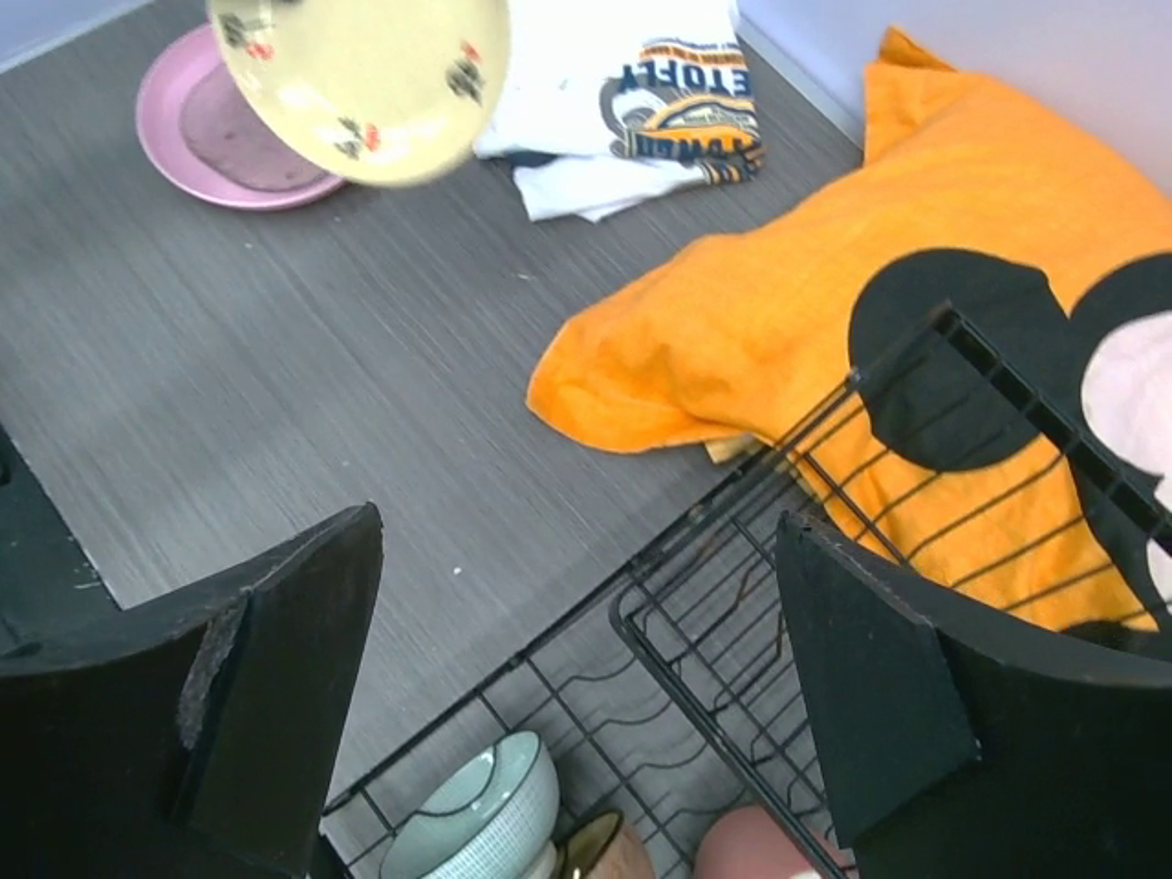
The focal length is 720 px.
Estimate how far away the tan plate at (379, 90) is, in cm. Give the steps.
True span ≈ 13.5 cm
Edges: (242, 93), (500, 93)
Span in pixels = 500 − 242 = 258 px
Distance from the camera = focal length × true span / span in pixels = 720 × 13.5 / 258 = 37.7 cm
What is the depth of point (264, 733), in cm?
9.8
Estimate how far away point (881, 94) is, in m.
0.604
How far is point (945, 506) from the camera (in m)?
0.427
